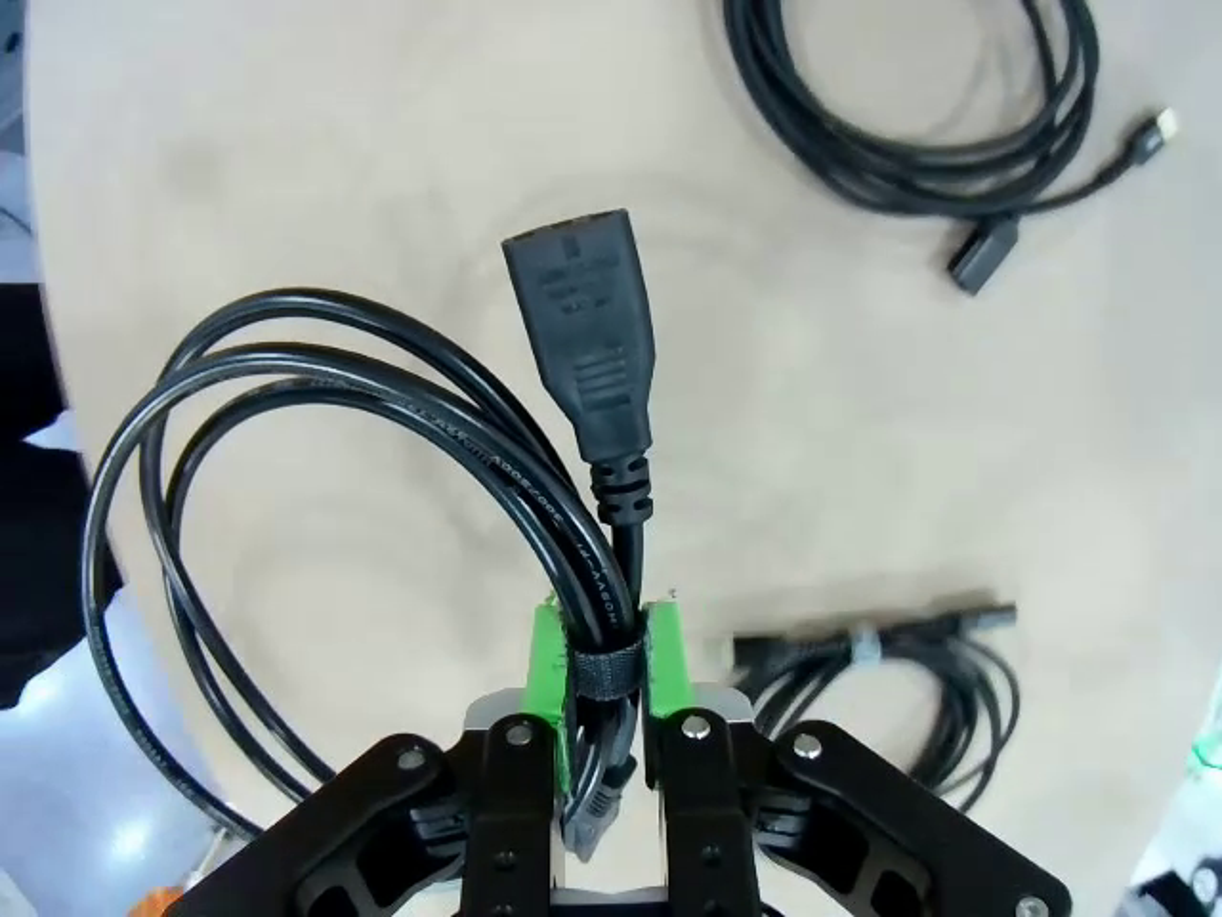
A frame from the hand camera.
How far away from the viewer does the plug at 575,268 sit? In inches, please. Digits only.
4.4

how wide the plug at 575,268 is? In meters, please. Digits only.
0.020

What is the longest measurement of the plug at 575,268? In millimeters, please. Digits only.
57

